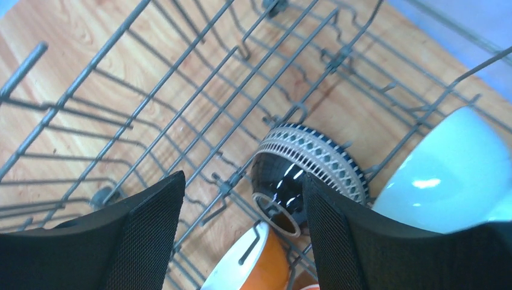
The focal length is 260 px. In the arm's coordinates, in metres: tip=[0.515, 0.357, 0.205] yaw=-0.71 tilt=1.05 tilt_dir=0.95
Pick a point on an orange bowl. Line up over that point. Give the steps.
Orange bowl: pixel (262, 273)
Spot straight below the gripper: (258, 182)
Gap right in the image ~ 0.004 m
Gap up in the image ~ -0.070 m
Image right, in the arm's axes = (cos(yaw), sin(yaw)) = (cos(-0.71), sin(-0.71)) = (0.758, -0.652)
Image up, in the arm's axes = (-sin(yaw), cos(yaw)) = (0.652, 0.758)
Move = gap right * image right + gap up * image up = 0.004 * (0.758, -0.652) + (-0.070) * (0.652, 0.758) = (-0.043, -0.056) m
Goal = tip + move = (0.515, 0.357) + (-0.043, -0.056) = (0.472, 0.301) m
Length of the move = sqrt((-0.043)**2 + (-0.056)**2) = 0.071 m
Lined up before the move (within 0.02 m)? 0.071 >= 0.02, so no
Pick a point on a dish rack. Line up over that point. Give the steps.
Dish rack: pixel (221, 191)
Spot straight below the gripper: (258, 182)
Gap right in the image ~ -0.057 m
Gap up in the image ~ -0.008 m
Image right, in the arm's axes = (cos(yaw), sin(yaw)) = (cos(-0.71), sin(-0.71)) = (0.758, -0.652)
Image up, in the arm's axes = (-sin(yaw), cos(yaw)) = (0.652, 0.758)
Move = gap right * image right + gap up * image up = -0.057 * (0.758, -0.652) + (-0.008) * (0.652, 0.758) = (-0.048, 0.031) m
Goal = tip + move = (0.515, 0.357) + (-0.048, 0.031) = (0.467, 0.388) m
Length of the move = sqrt((-0.048)**2 + 0.031**2) = 0.057 m
Lined up before the move (within 0.02 m)? 0.057 >= 0.02, so no
